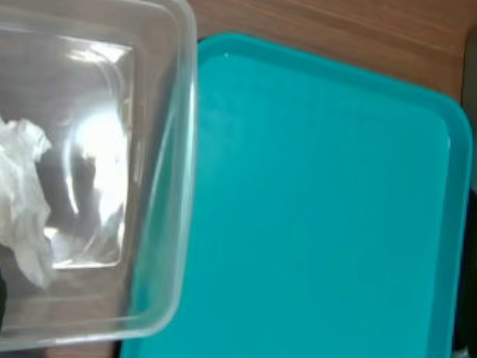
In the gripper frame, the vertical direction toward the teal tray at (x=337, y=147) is down.
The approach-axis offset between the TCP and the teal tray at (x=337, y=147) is 294 mm.
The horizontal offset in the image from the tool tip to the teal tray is 89 mm to the right.
